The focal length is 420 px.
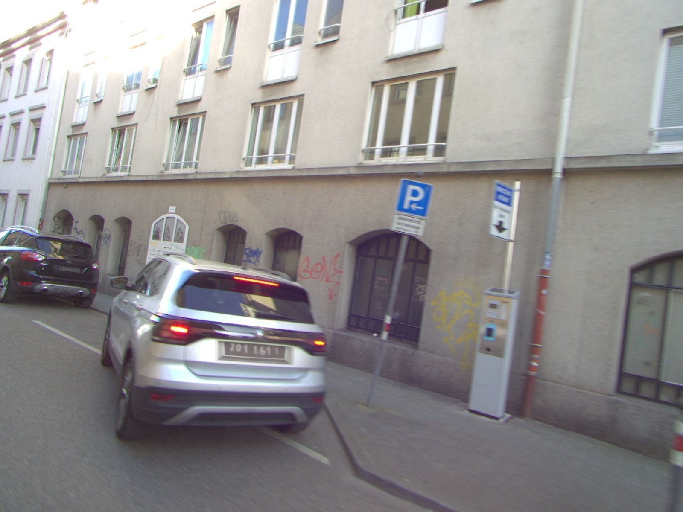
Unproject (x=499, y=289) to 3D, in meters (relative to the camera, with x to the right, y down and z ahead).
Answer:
(2.35, 0.48, 6.27)

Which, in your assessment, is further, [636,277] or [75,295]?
[75,295]

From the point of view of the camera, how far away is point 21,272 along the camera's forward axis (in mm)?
9041

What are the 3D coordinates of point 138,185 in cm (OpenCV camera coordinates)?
(-605, -203, 1265)

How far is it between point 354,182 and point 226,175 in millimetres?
3679

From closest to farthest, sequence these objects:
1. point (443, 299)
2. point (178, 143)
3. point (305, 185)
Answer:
point (443, 299) < point (305, 185) < point (178, 143)

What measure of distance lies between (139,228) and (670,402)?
12.5m

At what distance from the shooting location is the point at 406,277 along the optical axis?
7.62 meters

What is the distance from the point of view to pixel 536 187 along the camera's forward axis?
619 centimetres

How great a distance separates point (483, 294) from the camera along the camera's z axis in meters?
6.43

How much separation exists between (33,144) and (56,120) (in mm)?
2680

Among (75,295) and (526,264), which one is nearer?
(526,264)

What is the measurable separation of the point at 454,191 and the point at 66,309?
9.06 m

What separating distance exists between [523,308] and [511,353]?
0.68 metres

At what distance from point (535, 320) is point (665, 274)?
1.65 metres

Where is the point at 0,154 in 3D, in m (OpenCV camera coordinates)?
(-15.32, -4.39, 19.05)

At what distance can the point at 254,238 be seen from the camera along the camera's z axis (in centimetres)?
947

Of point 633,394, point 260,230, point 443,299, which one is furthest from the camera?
point 260,230

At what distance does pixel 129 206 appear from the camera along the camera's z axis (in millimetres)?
12805

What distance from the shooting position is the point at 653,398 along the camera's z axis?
5.27 meters

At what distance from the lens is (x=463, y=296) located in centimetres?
659

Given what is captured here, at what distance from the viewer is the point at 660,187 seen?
534 centimetres
